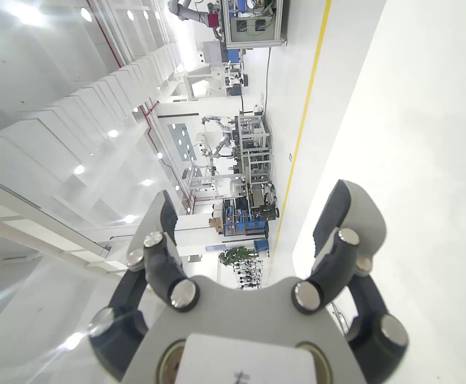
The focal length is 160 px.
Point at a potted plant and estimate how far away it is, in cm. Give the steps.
Position in the image: (233, 255)
Opposite edges: (219, 260), (250, 249)
Span in pixels = √((250 - 219)² + (260 - 249)²) = 33 px
Actual span ≈ 120.4 cm
Distance from the camera = focal length × actual span / span in pixels = 160 × 120.4 / 33 = 583.8 cm
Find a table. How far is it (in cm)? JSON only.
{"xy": [418, 145], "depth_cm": 19.9}
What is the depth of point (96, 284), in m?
4.314
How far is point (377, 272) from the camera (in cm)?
28.1
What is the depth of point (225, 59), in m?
5.393
